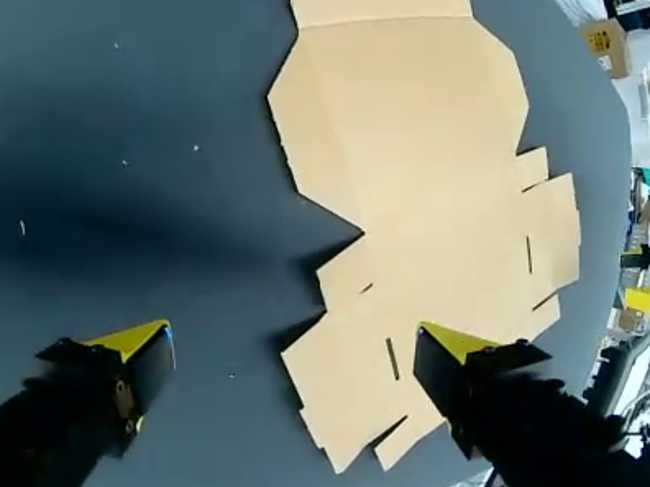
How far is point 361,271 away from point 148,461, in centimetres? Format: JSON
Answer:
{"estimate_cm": 20.4}
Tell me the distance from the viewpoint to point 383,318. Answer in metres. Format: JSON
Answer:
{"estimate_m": 0.244}
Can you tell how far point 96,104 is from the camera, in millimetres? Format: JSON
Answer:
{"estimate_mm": 146}
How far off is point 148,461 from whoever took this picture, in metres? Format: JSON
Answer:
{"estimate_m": 0.185}
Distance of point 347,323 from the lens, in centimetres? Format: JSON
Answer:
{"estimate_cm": 22.8}
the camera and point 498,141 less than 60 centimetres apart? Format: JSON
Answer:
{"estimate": true}
